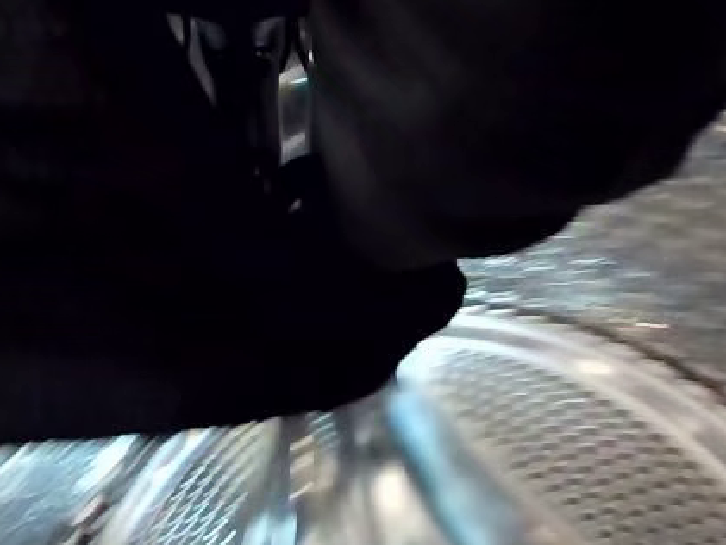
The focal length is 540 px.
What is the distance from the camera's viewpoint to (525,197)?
7.1 cm

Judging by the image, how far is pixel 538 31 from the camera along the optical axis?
5.3 cm

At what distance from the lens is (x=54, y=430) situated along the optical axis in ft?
0.225

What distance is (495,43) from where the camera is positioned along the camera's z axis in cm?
5.5

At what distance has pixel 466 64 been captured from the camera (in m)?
0.057

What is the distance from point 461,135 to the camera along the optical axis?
0.064 meters

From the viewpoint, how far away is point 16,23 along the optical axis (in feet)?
0.190

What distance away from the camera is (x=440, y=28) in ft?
0.181

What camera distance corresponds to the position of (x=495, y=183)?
0.228ft
